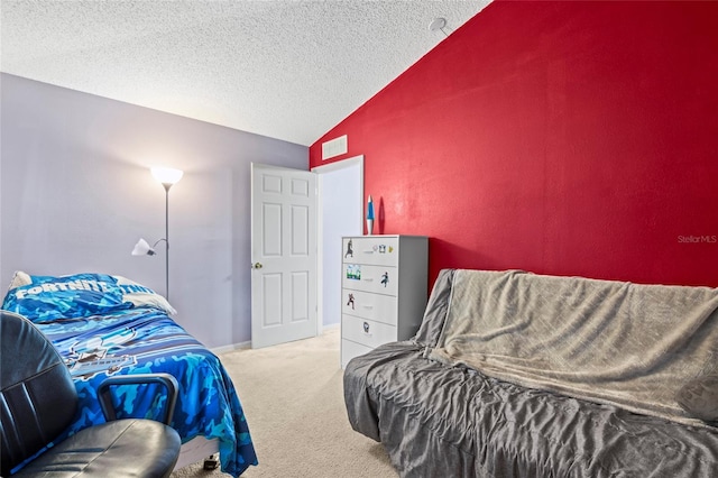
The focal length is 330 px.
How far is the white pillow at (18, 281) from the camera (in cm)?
230.5
